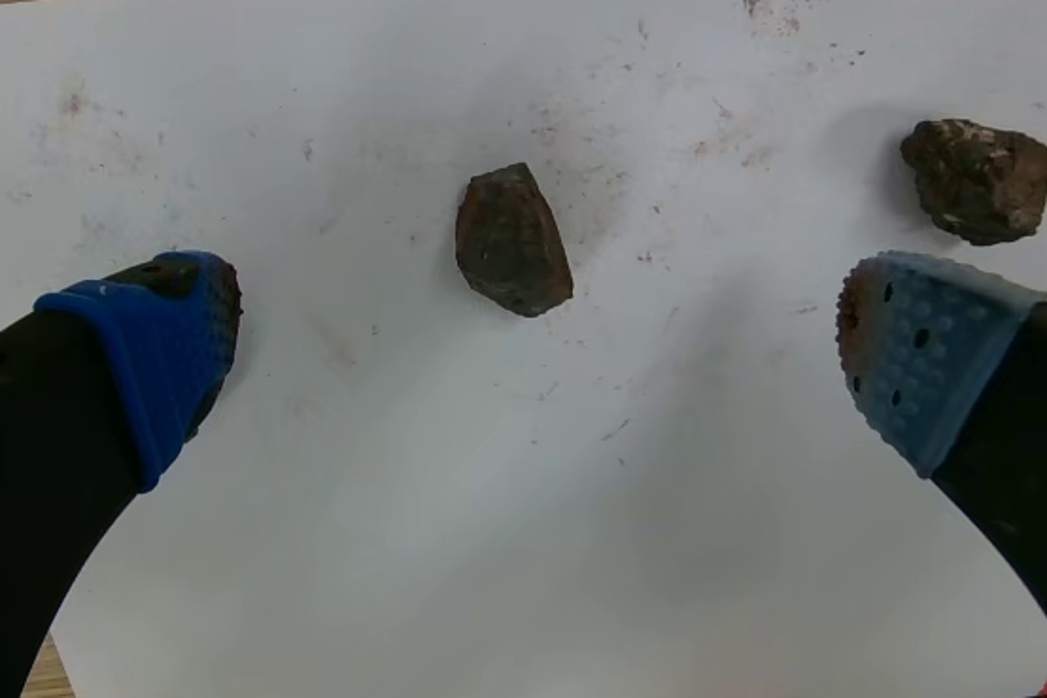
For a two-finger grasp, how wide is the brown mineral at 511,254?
1.9 centimetres

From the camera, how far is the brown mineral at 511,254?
12.6 centimetres

